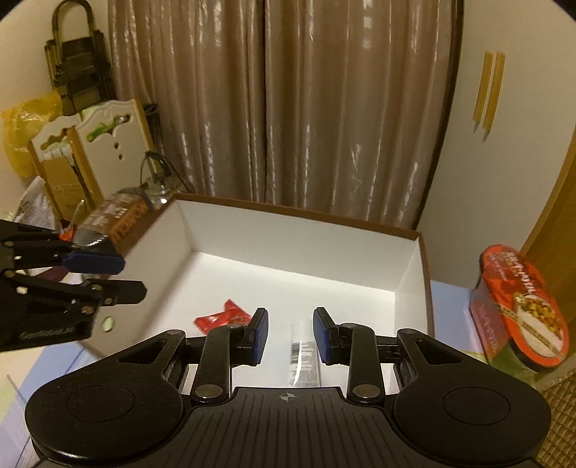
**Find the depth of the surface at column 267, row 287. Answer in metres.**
Roughly 0.373 m.

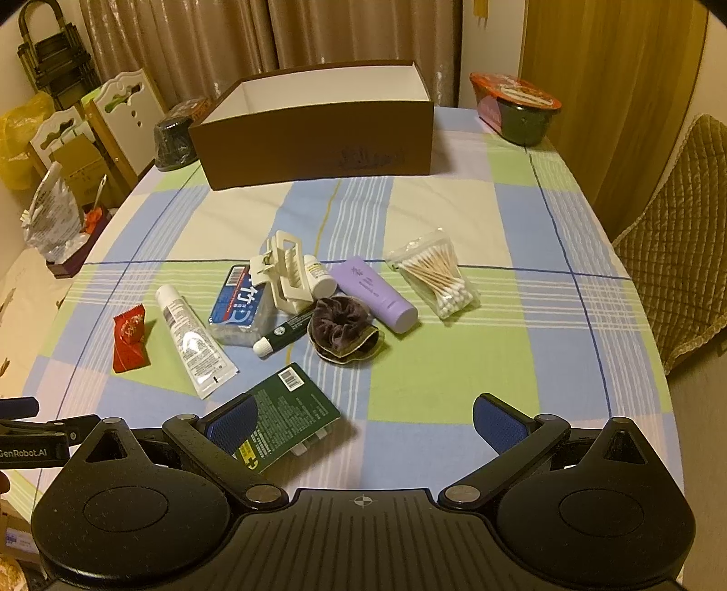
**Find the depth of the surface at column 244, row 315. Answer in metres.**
Roughly 0.289 m.

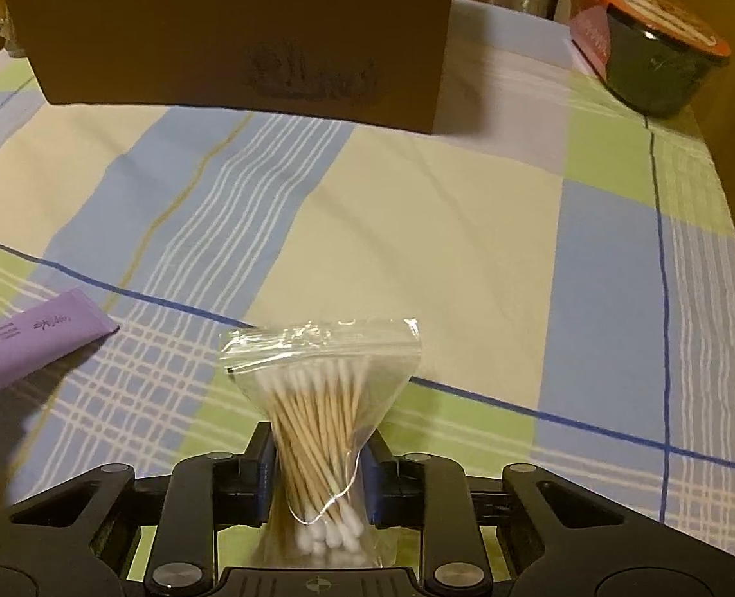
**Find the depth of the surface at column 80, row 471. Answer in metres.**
Roughly 0.172 m.

